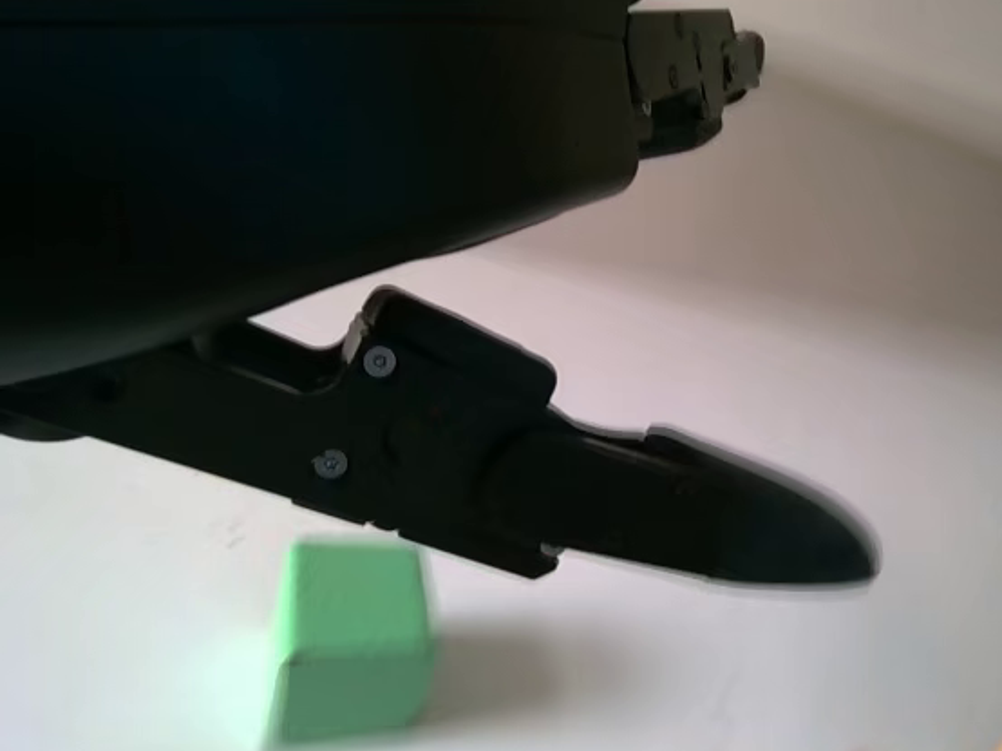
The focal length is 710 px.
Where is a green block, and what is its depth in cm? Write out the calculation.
Location: (355, 646)
Opposite edges: (349, 735), (359, 546)
Size in pixels = sqrt((359 - 349)^2 + (735 - 546)^2) = 189 px
Physical size: about 6.2 cm
Distance from the camera = focal length * physical size / size in pixels = 710 * 6.2 / 189 = 23.3 cm
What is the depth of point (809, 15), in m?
0.492
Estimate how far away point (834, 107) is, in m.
0.529
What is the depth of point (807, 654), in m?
0.324
